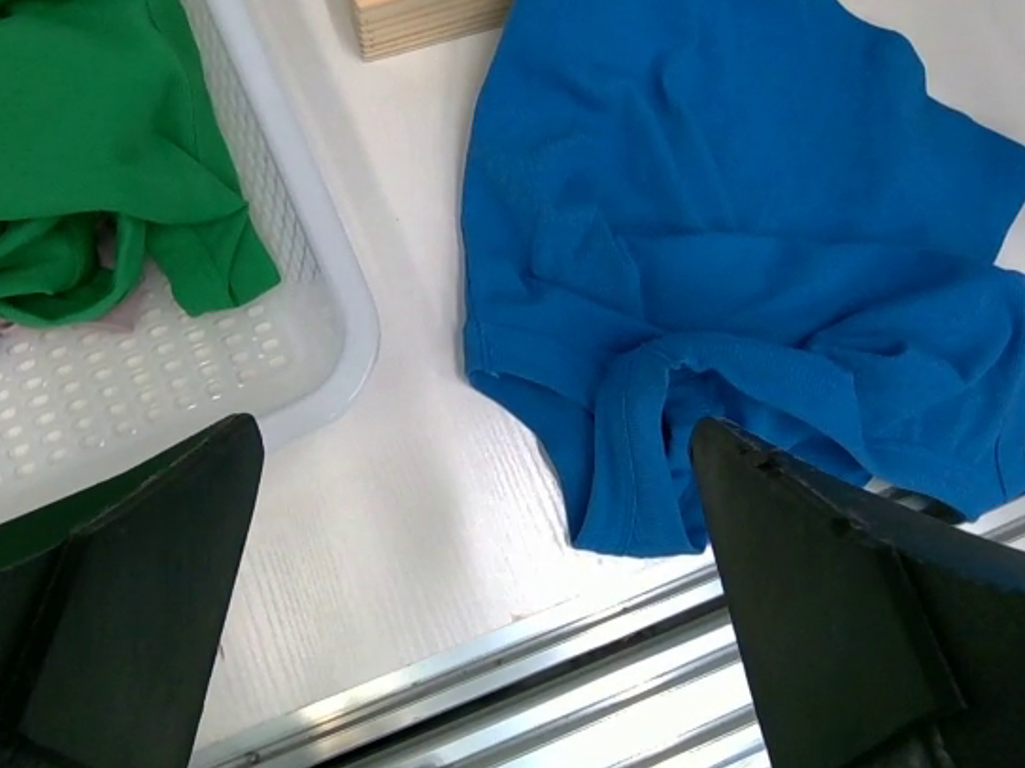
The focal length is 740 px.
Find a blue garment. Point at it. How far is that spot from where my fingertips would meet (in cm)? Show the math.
Where the fingertips would meet: at (482, 440), depth ≈ 14.9 cm
Blue garment: at (729, 216), depth ≈ 39.1 cm
Forward = object depth - fingertip depth = 39.1 - 14.9 = 24.2 cm
Right of the fingertips ≈ 12.9 cm
Down from the fingertips ≈ -8.8 cm
Total distance = sqrt(forward^2 + right^2 + down^2) = sqrt(24.2^2 + 12.9^2 + (-8.8)^2) = 28.8 cm
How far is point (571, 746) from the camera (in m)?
0.350
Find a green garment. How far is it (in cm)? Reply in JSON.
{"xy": [50, 119], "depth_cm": 28.0}
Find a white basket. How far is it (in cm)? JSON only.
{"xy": [76, 404], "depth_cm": 35.5}
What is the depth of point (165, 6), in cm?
32.1
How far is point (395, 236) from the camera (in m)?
0.386
